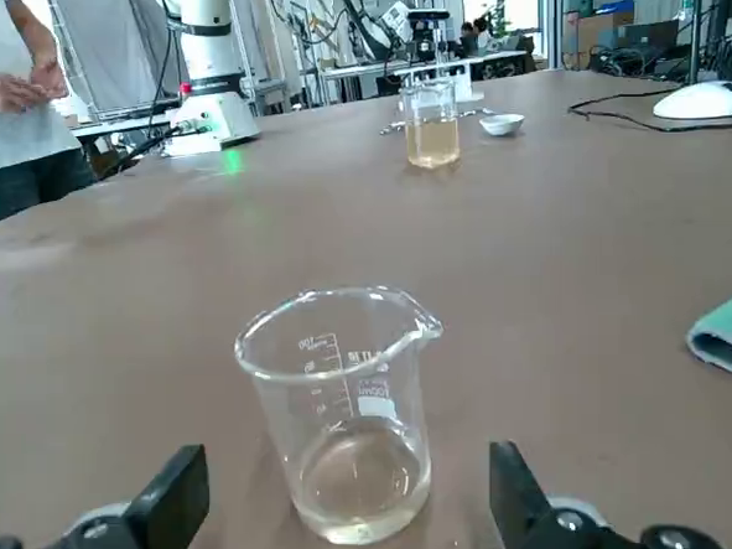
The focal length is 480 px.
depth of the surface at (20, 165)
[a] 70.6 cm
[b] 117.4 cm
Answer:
[b]
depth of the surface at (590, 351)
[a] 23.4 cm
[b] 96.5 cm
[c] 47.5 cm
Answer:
[a]
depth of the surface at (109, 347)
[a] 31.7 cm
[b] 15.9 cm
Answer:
[a]
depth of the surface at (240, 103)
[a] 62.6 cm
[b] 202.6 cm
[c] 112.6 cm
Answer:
[c]
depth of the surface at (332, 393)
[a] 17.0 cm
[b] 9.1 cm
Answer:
[a]
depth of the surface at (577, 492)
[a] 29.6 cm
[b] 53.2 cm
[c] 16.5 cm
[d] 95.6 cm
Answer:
[c]
